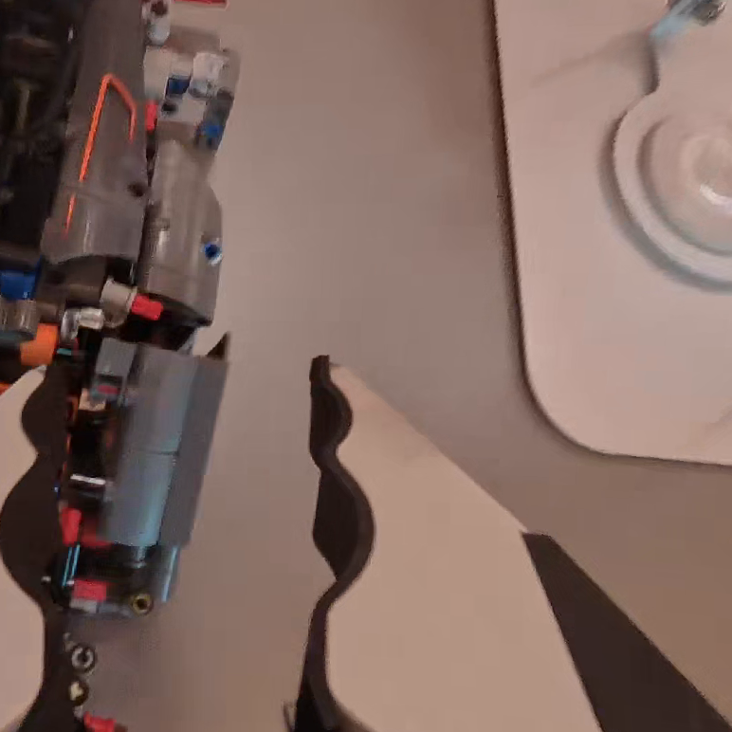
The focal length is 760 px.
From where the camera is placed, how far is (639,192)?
0.33 metres

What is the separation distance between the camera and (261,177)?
0.27 m

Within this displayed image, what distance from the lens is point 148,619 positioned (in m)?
0.21

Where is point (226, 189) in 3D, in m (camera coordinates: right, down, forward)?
(-0.051, -0.061, 0.267)

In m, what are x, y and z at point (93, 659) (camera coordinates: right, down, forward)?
(-0.067, 0.073, 0.173)

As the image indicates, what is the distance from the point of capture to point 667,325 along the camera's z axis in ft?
1.05

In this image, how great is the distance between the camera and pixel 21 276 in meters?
0.17

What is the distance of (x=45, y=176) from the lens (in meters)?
0.17

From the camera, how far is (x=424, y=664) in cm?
7.6

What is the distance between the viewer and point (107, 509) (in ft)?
0.56

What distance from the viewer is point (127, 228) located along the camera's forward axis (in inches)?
7.31
